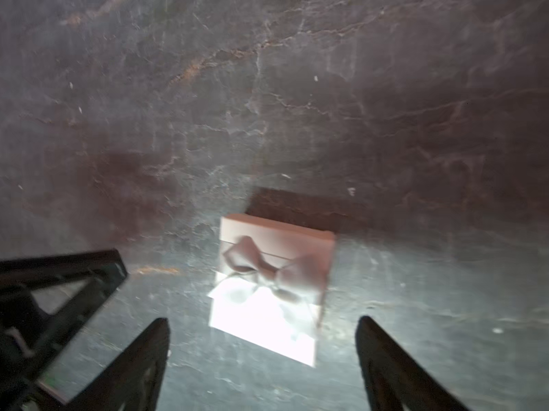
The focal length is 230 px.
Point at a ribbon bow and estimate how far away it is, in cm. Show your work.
Pixel: (296, 281)
Endpoints: (229, 268), (320, 299)
Apparent size = √((320 - 229)² + (299 - 268)²) = 96 px
Actual size ≈ 5.9 cm
Distance = focal length × actual size / apparent size = 230 × 5.9 / 96 = 14.1 cm
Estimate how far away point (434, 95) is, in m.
0.14
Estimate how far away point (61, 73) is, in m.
0.26
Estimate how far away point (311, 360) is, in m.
0.14
